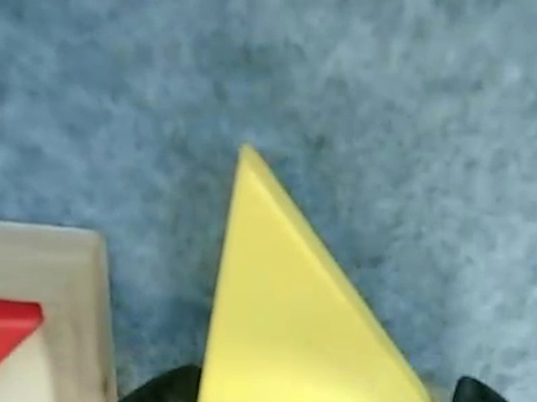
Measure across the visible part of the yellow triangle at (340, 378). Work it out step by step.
Actual span ≈ 3.8 cm
Opposite edges: (206, 356), (426, 393)
Apparent span = √((426 - 206)² + (393 - 356)²) = 223 px
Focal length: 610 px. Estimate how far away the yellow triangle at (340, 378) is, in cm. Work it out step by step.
Depth = focal length × actual span / apparent span = 610 × 3.8 / 223 = 10.4 cm
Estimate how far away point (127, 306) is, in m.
0.12
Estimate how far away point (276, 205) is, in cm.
9.0
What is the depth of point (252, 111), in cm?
9.4
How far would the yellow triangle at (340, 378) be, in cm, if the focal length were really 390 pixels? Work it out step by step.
Depth = focal length × actual span / apparent span = 390 × 3.8 / 223 = 6.6 cm
